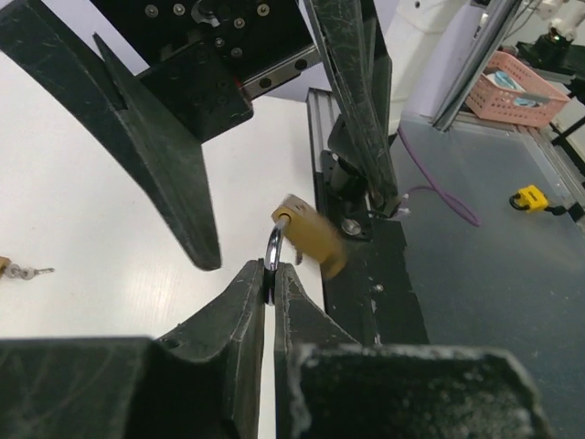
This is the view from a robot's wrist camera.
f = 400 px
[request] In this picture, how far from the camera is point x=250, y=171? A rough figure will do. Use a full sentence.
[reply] The depth of point x=250, y=171 is 65 cm.
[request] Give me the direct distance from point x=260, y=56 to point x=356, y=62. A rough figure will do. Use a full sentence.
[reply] Going straight from point x=260, y=56 to point x=356, y=62 covers 7 cm.
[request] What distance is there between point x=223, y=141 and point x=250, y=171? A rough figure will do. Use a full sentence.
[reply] Between point x=223, y=141 and point x=250, y=171, the distance is 8 cm.
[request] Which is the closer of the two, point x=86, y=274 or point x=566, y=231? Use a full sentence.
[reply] Of point x=86, y=274 and point x=566, y=231, the shallower in depth is point x=86, y=274.
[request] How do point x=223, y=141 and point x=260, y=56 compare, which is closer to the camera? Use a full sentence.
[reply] Of point x=223, y=141 and point x=260, y=56, the lower depth value goes to point x=260, y=56.
